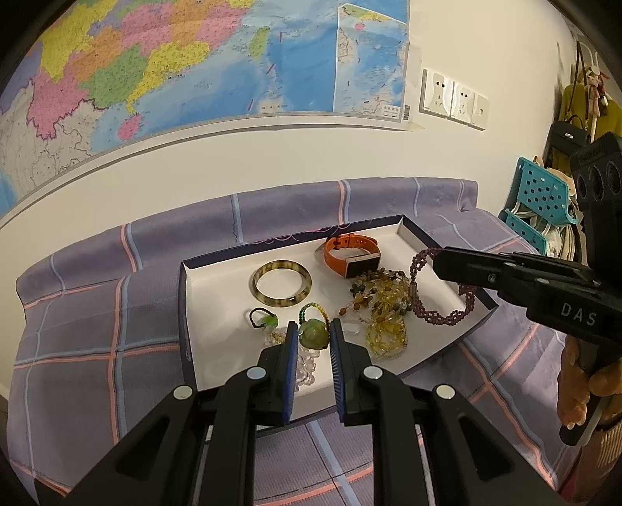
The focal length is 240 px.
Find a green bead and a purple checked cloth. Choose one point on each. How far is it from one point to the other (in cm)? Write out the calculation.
Green bead: at (311, 334), depth ≈ 12.7 cm
Purple checked cloth: at (111, 331), depth ≈ 18.6 cm
Gap in the image plane ≈ 22.2 cm
Depth gap = 18.6 - 12.7 = 5.9 cm
Distance = sqrt(gap in the image plane^2 + depth gap^2) = sqrt(22.2^2 + 5.9^2) = 23.0 cm
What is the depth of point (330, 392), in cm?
17.1
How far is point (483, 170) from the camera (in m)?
0.495
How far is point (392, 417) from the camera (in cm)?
5.7
